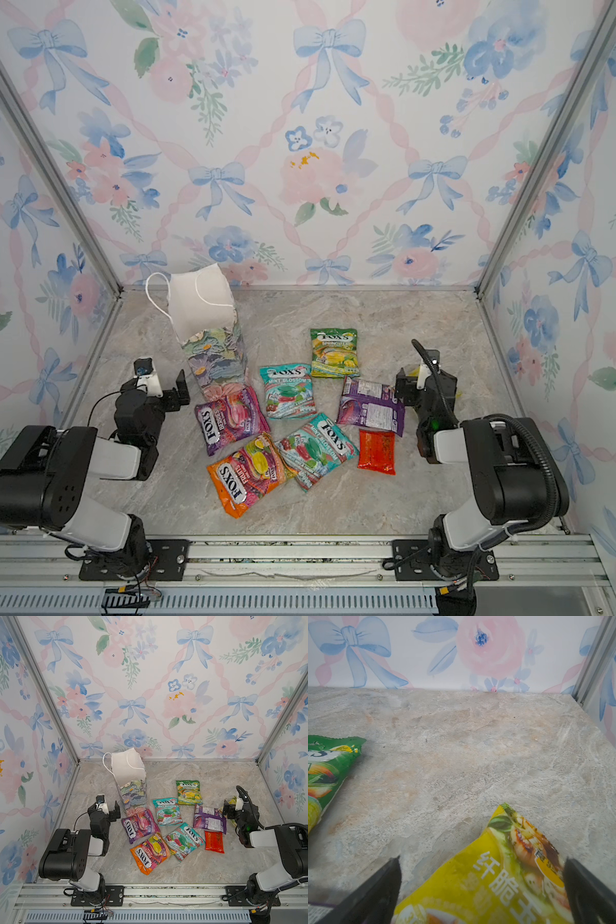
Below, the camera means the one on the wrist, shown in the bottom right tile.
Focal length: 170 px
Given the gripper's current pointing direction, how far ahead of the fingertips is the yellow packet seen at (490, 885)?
1.3 centimeters

